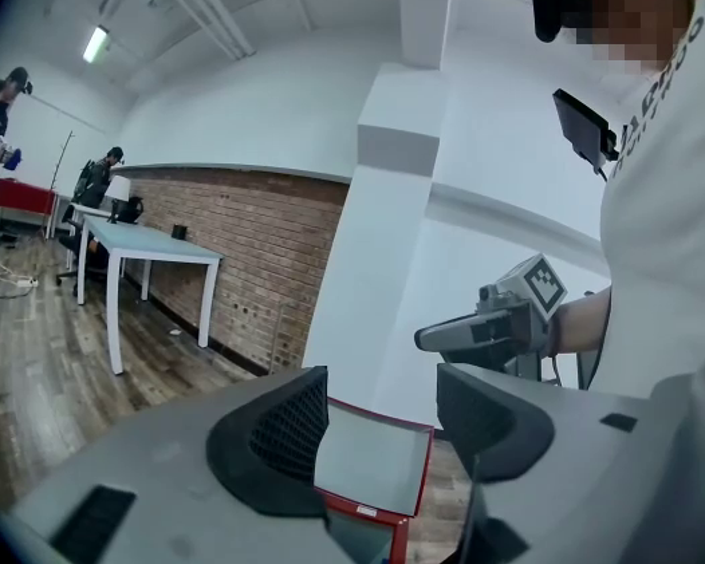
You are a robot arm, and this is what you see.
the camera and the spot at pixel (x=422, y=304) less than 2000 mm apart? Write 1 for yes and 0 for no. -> 1
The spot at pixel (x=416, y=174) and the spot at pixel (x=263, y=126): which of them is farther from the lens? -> The spot at pixel (x=263, y=126)
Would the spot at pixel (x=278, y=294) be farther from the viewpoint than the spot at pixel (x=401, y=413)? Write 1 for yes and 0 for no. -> 1
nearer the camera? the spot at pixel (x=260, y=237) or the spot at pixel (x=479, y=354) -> The spot at pixel (x=479, y=354)
